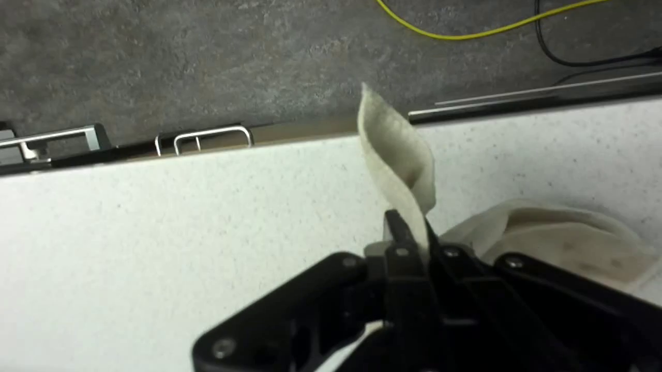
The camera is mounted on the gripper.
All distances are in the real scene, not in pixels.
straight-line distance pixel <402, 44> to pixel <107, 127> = 1220 millimetres
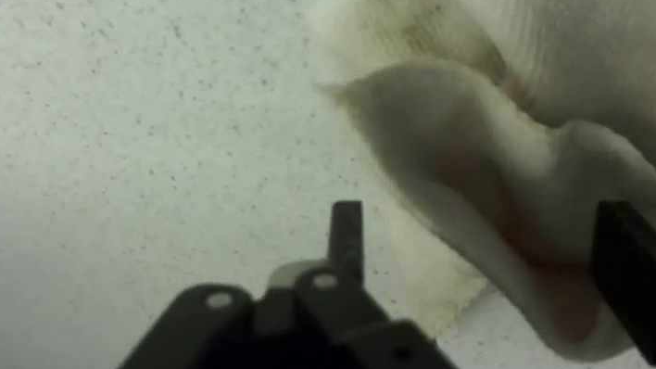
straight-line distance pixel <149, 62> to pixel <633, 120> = 161 millimetres
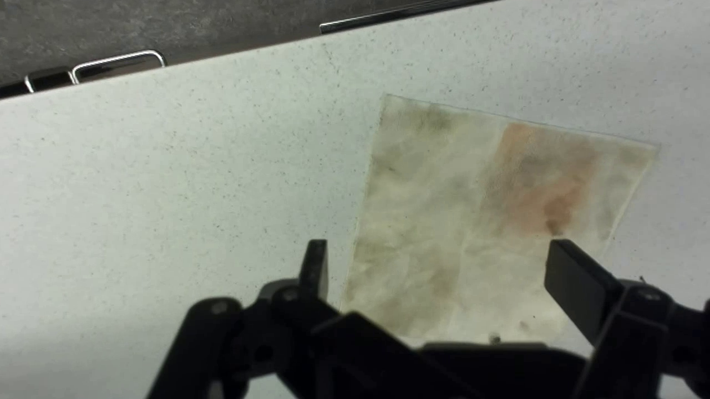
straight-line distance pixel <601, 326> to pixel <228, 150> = 354 millimetres
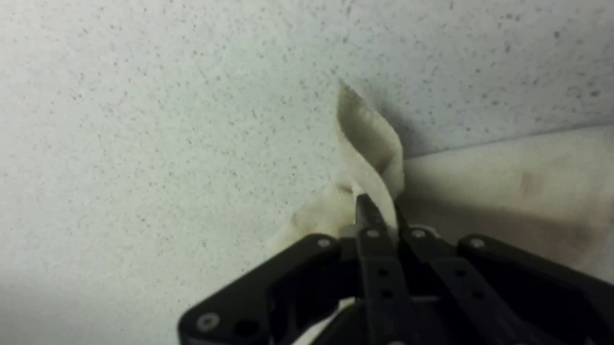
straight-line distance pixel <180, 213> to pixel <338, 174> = 123 millimetres
